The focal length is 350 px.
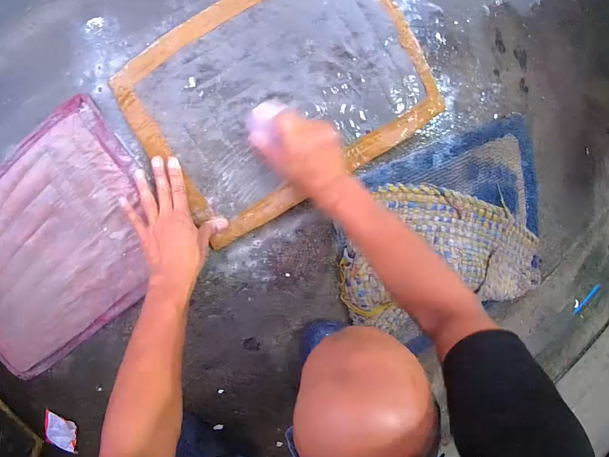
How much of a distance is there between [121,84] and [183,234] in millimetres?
241

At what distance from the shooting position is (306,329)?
61.6 cm

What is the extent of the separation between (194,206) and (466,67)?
545 millimetres

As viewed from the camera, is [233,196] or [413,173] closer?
[233,196]

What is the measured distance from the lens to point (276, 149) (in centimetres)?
44.8

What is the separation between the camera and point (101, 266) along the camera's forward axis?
1.598ft

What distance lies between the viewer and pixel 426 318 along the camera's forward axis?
37.1 centimetres

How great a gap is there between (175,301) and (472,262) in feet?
1.770

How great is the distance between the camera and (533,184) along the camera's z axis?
66.1cm

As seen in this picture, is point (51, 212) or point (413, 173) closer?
point (51, 212)

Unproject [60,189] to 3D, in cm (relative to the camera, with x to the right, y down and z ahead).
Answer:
(-37.4, -5.9, 43.3)

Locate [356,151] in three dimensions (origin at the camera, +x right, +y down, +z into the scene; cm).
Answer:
(8.4, -12.0, 53.1)

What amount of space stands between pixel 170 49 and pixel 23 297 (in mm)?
499

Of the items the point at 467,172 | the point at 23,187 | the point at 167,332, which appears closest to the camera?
the point at 167,332

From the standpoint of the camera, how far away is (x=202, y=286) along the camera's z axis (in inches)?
21.44

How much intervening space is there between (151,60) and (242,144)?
0.189 metres

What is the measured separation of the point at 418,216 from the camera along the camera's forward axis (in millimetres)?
586

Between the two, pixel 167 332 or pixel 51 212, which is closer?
pixel 167 332

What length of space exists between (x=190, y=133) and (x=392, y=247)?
31.6 cm

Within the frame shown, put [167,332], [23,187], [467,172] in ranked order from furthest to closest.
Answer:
1. [467,172]
2. [23,187]
3. [167,332]

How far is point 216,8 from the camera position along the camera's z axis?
16.61 inches

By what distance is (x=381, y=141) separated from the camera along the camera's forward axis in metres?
0.535

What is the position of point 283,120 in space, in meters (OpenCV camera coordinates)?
(-0.025, -0.142, 0.439)
